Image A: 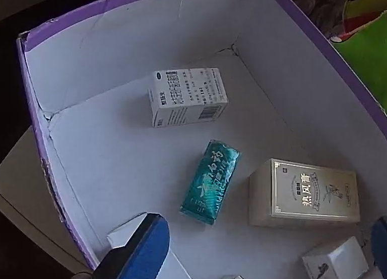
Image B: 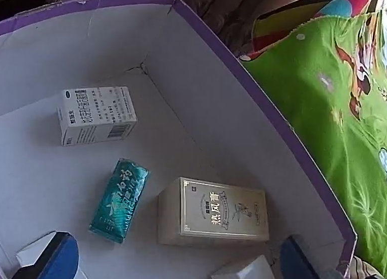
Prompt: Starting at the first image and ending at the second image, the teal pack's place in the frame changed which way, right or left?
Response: left

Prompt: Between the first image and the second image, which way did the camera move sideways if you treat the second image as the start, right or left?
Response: left

